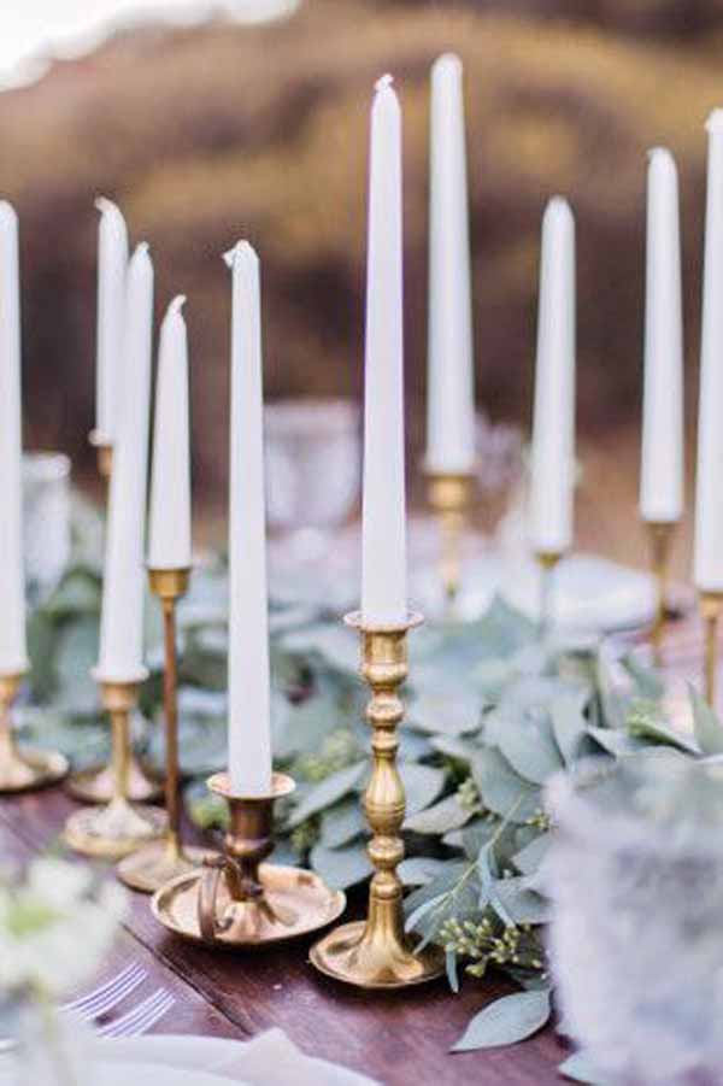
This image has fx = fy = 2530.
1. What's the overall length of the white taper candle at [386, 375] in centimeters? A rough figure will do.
23 centimetres
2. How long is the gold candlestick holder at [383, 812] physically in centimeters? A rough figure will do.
16 centimetres
